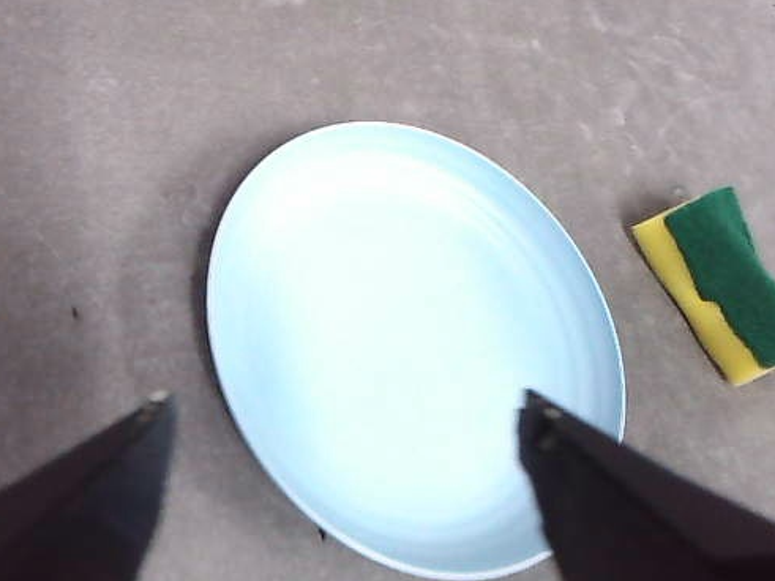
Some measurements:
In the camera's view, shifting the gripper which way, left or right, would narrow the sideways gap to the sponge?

right

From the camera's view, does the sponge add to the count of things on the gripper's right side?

yes

